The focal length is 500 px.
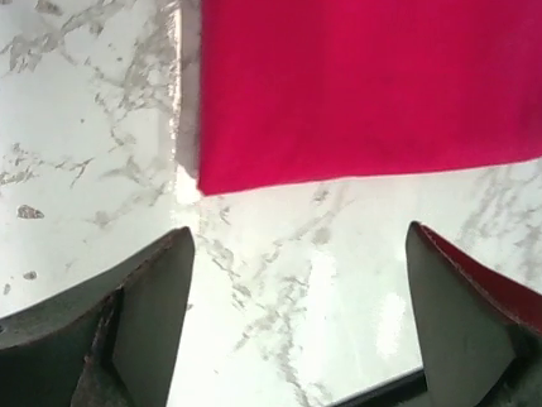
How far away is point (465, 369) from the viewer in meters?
0.094

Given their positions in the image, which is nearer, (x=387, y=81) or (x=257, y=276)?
(x=387, y=81)

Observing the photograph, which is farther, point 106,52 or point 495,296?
point 106,52

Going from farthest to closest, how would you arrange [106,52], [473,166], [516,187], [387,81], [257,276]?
[516,187]
[473,166]
[257,276]
[387,81]
[106,52]

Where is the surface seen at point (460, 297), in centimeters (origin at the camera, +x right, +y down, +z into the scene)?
(3.7, 1.9, 9.6)

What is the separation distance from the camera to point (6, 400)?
0.059m

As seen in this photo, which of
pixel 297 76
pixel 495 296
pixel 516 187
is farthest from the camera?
pixel 516 187

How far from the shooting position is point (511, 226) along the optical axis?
1.345ft

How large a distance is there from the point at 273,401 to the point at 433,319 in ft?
0.928

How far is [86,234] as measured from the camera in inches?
9.65

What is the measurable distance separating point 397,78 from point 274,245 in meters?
0.122

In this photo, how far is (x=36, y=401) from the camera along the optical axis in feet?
0.214

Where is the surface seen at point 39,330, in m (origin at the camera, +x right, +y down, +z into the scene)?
(-0.034, 0.019, 0.076)

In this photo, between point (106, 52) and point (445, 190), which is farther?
point (445, 190)

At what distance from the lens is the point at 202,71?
22.4cm

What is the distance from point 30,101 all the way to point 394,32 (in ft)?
0.601

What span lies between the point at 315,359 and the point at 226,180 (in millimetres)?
185

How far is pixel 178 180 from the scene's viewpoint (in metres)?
0.253

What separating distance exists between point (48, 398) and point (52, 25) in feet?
0.560

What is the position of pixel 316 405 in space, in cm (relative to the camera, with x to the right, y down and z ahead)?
(3.7, 16.0, 39.9)

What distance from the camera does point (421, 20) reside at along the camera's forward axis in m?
0.266

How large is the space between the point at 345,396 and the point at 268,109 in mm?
272

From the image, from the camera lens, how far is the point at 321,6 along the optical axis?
0.779 ft
